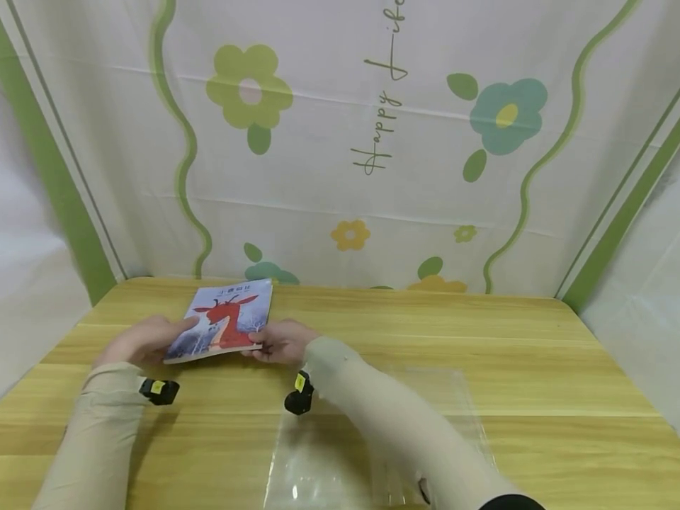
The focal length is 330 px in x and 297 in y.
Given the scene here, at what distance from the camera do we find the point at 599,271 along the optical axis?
657mm

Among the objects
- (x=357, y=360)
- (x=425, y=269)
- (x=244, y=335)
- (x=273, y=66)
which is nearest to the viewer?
(x=357, y=360)

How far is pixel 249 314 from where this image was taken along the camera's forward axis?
23.91 inches

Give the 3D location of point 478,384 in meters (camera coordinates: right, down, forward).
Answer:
(0.236, 0.246, 0.539)

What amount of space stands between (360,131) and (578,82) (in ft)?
1.181

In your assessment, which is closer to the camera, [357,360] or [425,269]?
[357,360]

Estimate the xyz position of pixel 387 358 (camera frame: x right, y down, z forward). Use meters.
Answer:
(0.085, 0.205, 0.581)

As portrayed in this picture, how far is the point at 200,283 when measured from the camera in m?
0.750

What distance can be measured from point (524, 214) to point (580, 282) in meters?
0.257

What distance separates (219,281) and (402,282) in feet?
1.336

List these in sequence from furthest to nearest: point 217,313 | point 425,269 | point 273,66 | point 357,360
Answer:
1. point 425,269
2. point 217,313
3. point 273,66
4. point 357,360

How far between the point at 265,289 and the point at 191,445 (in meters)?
0.309

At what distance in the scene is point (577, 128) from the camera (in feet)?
1.738

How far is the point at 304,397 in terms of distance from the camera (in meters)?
0.425

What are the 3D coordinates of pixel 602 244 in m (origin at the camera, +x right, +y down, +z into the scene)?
(0.559, -0.026, 0.651)

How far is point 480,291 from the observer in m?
0.756

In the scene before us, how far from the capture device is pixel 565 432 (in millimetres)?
470

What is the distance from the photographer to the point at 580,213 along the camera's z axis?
0.624 m

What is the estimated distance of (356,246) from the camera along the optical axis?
689 millimetres

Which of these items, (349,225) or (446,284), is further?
(446,284)

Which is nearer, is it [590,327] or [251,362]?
[251,362]

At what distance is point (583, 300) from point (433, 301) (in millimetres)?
346

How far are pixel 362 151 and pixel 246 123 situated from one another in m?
0.193
